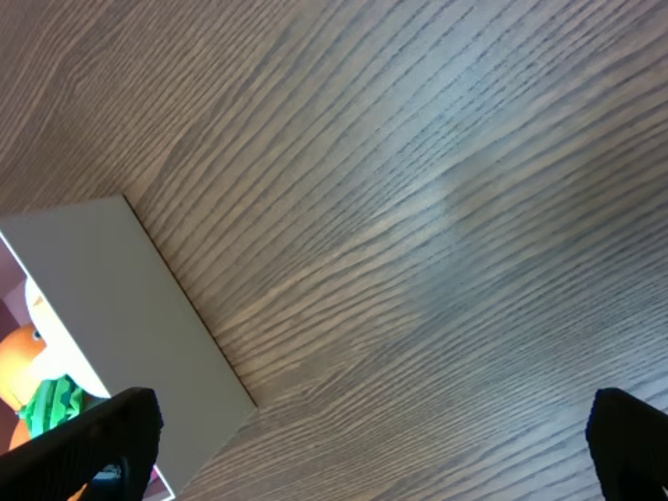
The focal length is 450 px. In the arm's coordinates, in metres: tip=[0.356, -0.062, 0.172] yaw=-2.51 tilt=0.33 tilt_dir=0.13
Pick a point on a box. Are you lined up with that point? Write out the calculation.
Box: pixel (135, 340)
Going straight down, the gripper lands at: (459, 229)
Gap right in the image ≈ -0.189 m
Gap up in the image ≈ -0.072 m
Image right, in the arm's axes = (cos(yaw), sin(yaw)) = (cos(-2.51), sin(-2.51)) = (-0.807, -0.590)
Image up, in the arm's axes = (-sin(yaw), cos(yaw)) = (0.590, -0.807)
Move = gap right · image right + gap up · image up = -0.189 · (-0.807, -0.590) + (-0.072) · (0.590, -0.807) = (0.110, 0.170) m
New position = tip + move = (0.356, -0.062) + (0.110, 0.170) = (0.466, 0.108) m
Distance to move = √(0.110² + 0.170²) = 0.202 m
Lined up (within 0.02 m)? 0.202 ≥ 0.02, so no
